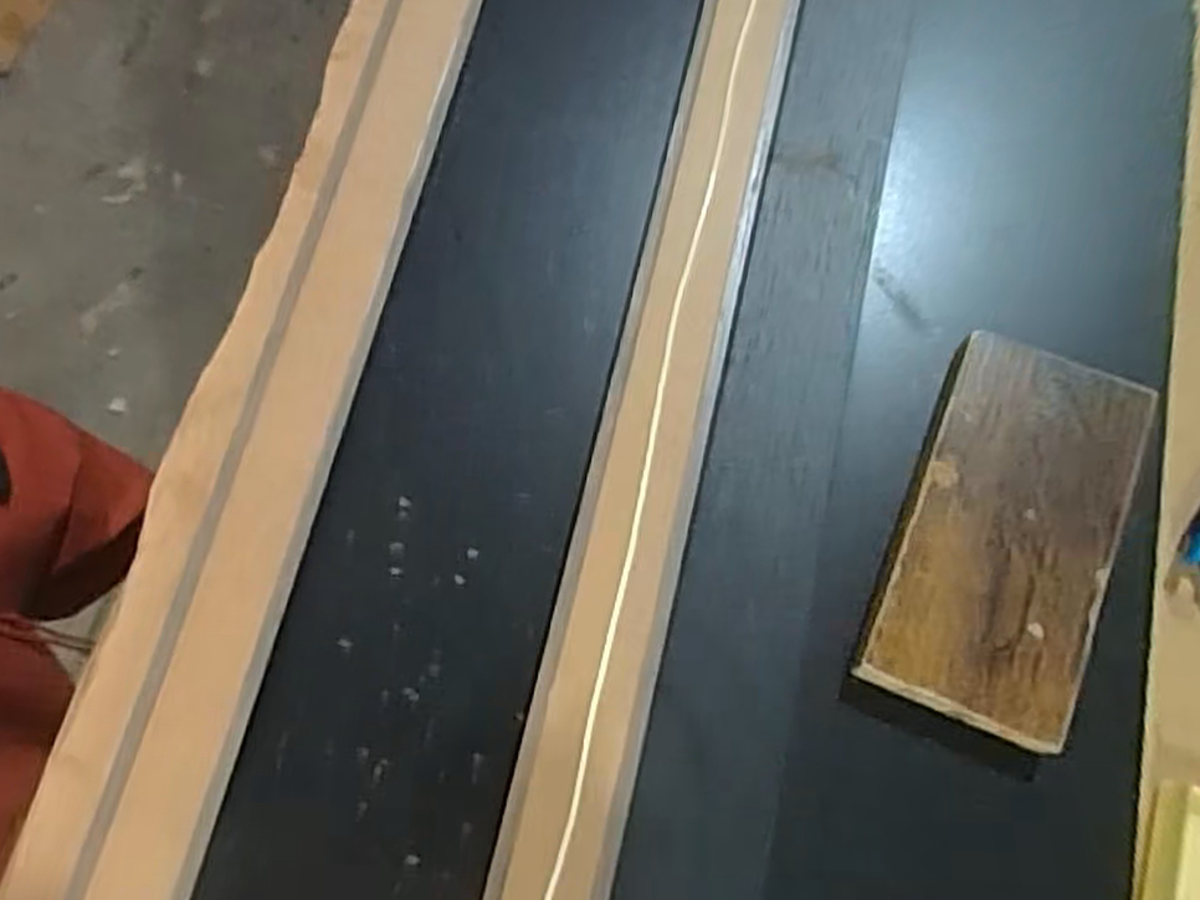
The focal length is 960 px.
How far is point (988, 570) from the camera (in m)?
0.37
